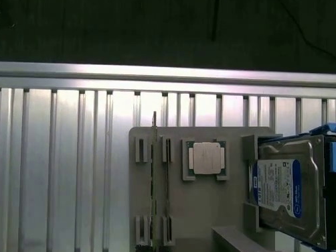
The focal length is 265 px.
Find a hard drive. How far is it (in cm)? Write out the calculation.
Position in the image: (288, 189)
Edge pixels: (298, 239), (301, 135)
Span in the image = √((301 - 298)² + (239 - 135)²) = 104 px
Physical span ≈ 10.3 cm
Depth = focal length · physical span / span in the image = 265 · 10.3 / 104 = 26.2 cm
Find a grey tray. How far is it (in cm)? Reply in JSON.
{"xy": [195, 226], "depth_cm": 36.7}
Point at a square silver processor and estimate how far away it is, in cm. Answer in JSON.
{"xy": [206, 157], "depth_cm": 35.8}
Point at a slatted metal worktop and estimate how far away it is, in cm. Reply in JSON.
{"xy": [28, 193], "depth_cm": 37.1}
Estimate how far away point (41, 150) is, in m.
0.373
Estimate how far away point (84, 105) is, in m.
0.380
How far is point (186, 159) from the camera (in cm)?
36.1
